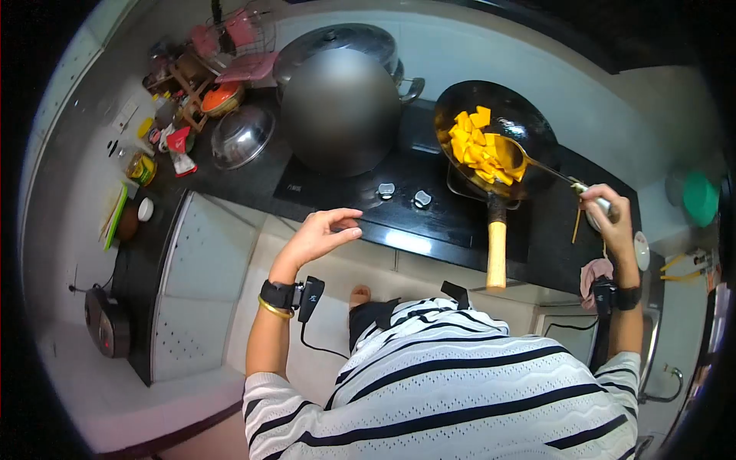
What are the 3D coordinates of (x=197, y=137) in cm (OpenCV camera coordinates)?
(-81.2, -41.5, 77.1)

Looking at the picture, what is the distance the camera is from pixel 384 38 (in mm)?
401

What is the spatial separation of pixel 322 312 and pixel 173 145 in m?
1.12

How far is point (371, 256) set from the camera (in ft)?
3.77

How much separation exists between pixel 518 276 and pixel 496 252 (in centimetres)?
31.2

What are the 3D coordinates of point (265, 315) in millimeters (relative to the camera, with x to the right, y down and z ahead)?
(-154, 118, 283)

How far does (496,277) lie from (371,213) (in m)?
0.37

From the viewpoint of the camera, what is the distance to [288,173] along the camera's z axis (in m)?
0.66

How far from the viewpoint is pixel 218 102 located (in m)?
0.73

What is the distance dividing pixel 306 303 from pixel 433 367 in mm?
226

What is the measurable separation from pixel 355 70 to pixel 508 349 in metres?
0.58

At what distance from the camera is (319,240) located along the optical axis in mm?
317

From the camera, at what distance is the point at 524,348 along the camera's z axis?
171 mm

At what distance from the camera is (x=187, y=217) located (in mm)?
784

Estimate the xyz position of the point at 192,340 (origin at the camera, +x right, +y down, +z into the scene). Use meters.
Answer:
(-1.021, 0.610, 0.891)

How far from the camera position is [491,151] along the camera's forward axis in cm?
56.7

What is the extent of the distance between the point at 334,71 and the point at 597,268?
91.1cm

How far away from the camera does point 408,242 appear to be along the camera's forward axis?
133.2 cm
